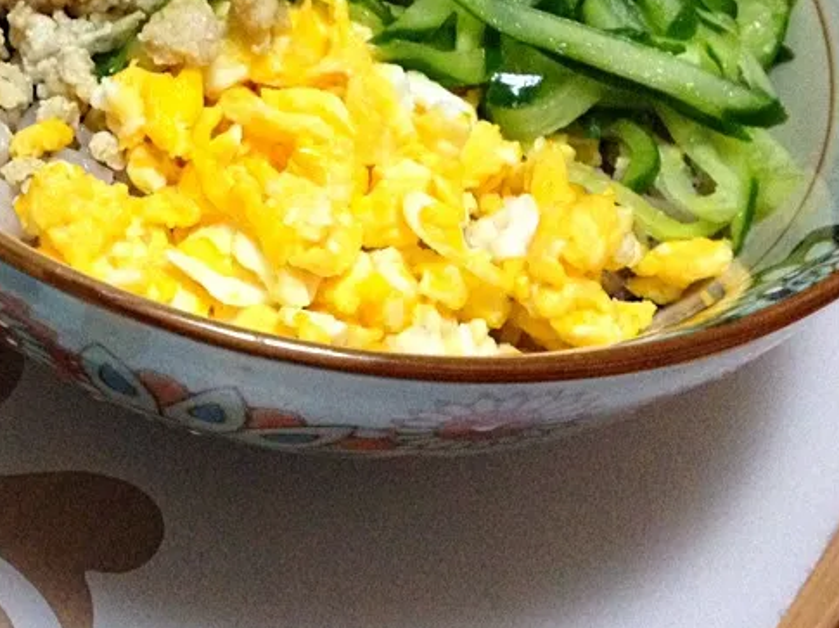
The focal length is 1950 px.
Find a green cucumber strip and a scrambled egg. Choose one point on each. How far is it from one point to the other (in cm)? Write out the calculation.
Green cucumber strip: at (621, 59), depth: about 27.0 cm
Scrambled egg: at (348, 205), depth: about 25.1 cm
Offset across the image: about 4.4 cm
Depth offset = 27.0 - 25.1 = 1.9 cm
Total distance = sqrt(offset across the image^2 + depth offset^2) = sqrt(4.4^2 + 1.9^2) = 4.8 cm
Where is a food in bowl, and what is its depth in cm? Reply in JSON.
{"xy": [313, 32], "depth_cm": 27.0}
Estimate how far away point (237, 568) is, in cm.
25.5
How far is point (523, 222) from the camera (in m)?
0.255
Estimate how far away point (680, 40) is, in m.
0.277
